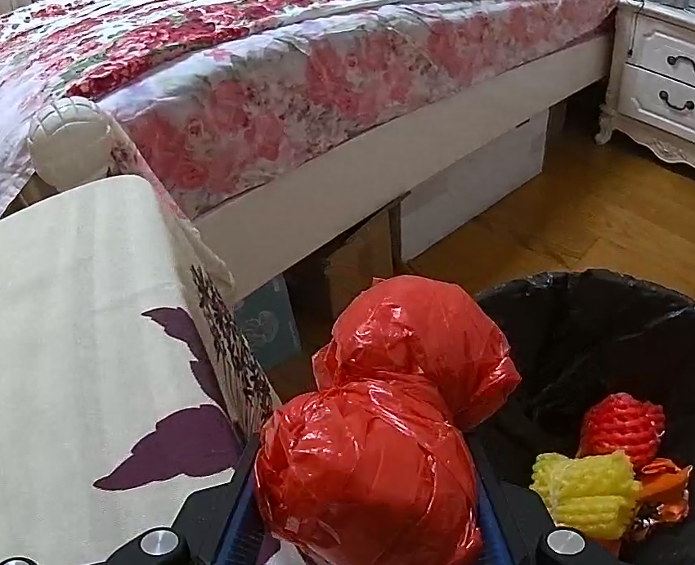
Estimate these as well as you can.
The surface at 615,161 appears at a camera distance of 151.5 centimeters.
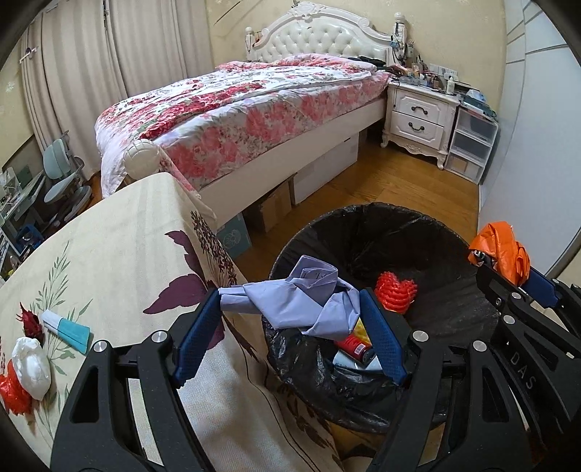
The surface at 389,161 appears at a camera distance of 145.3 centimeters.
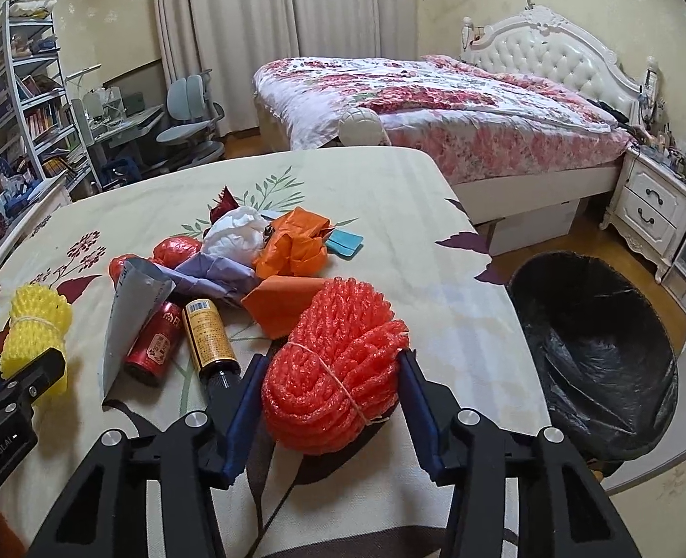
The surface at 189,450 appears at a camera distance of 5.9 centimeters.
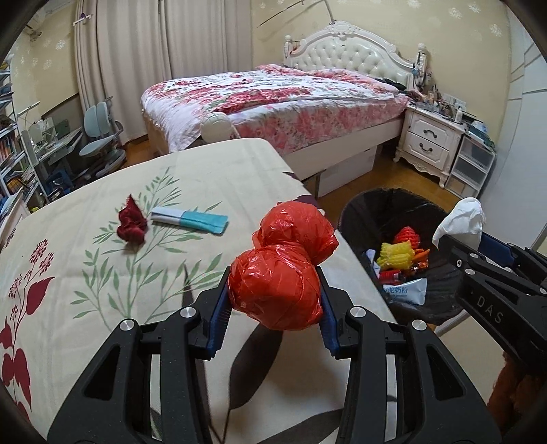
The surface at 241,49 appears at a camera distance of 235.6 centimeters.
